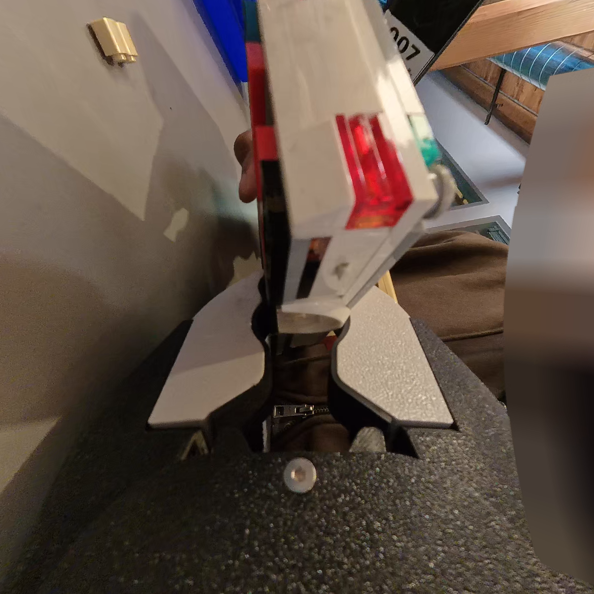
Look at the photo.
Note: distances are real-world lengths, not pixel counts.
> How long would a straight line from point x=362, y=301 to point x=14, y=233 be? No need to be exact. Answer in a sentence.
A straight line from point x=362, y=301 to point x=14, y=233 would be 10 centimetres long.
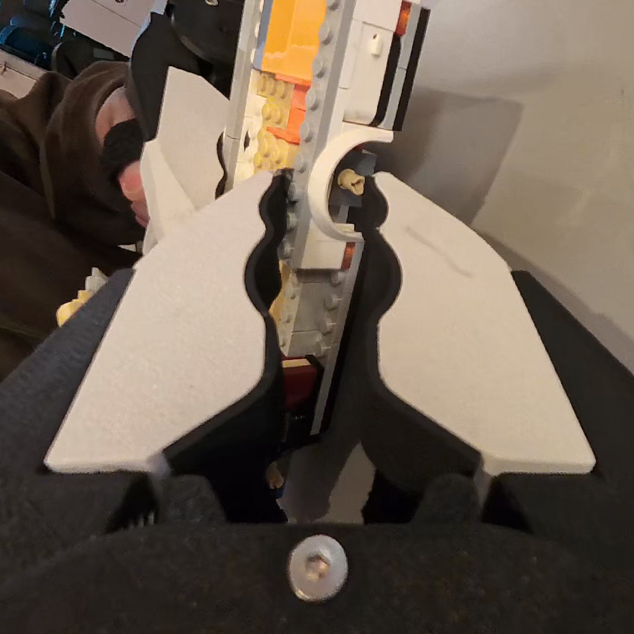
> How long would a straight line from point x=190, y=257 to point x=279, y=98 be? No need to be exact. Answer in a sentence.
A straight line from point x=190, y=257 to point x=279, y=98 would be 7 centimetres long.
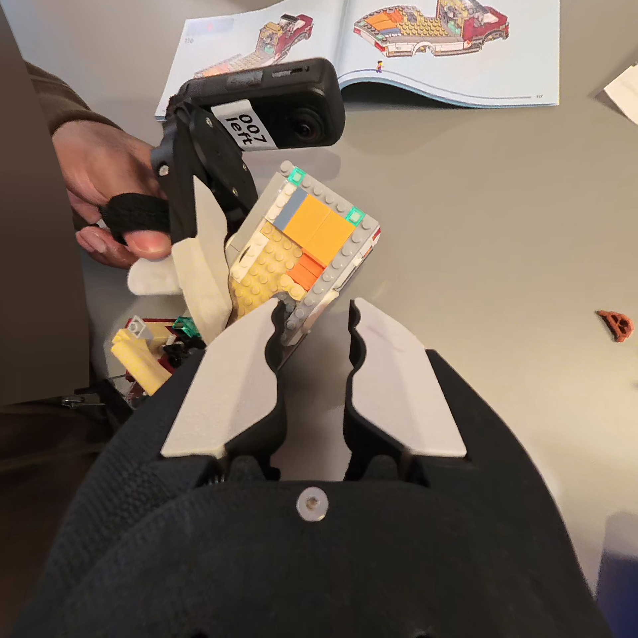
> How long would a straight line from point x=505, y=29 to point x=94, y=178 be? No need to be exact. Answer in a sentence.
A straight line from point x=505, y=29 to point x=94, y=178 would be 33 centimetres long.
